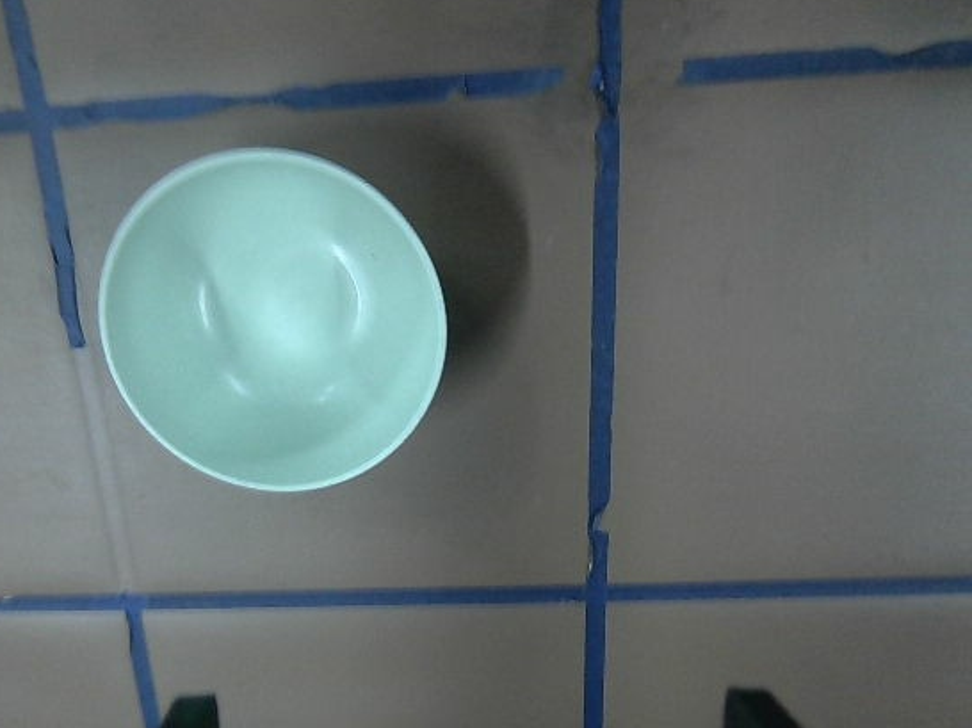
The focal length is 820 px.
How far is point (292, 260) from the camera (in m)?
0.36
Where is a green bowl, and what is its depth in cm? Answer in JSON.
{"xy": [273, 308], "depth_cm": 36.7}
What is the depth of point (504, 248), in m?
0.35
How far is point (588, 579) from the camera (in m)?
0.41
